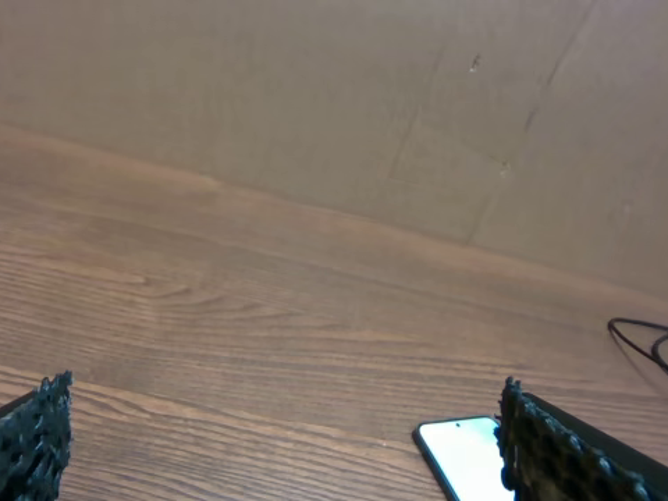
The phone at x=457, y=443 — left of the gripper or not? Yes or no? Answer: no
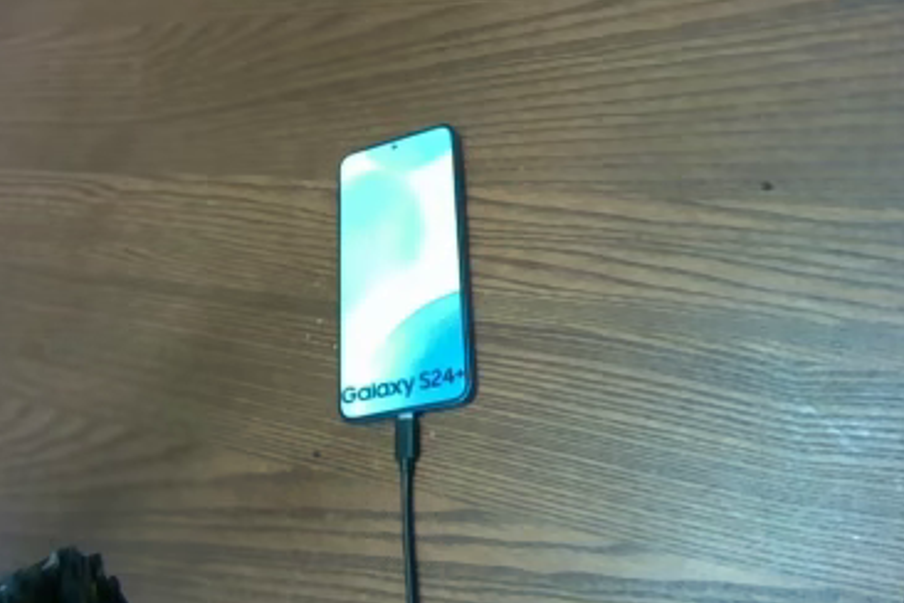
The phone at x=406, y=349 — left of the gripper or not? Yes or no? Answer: yes
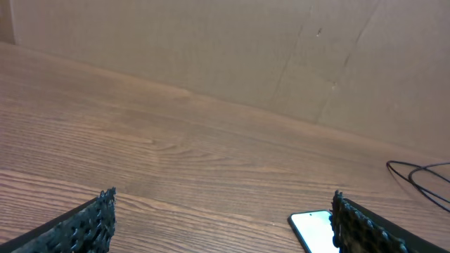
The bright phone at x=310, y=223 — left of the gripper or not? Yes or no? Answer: no
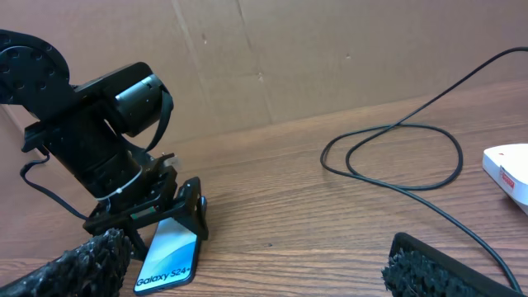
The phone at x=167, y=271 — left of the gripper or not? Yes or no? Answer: yes
